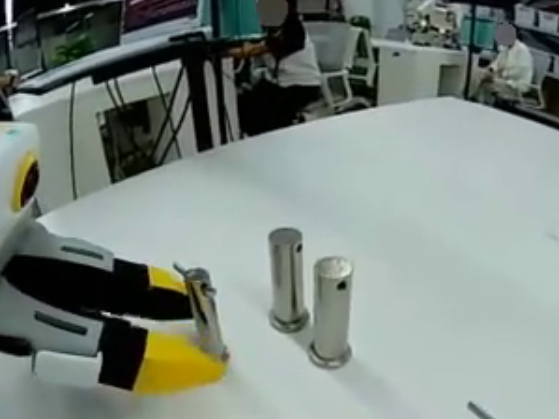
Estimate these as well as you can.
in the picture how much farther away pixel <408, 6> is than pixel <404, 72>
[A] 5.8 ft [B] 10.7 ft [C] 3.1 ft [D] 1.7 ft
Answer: [A] 5.8 ft
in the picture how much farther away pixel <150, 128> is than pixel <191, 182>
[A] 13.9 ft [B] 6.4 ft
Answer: [B] 6.4 ft
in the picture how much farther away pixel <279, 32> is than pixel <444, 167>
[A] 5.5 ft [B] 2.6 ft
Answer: [A] 5.5 ft
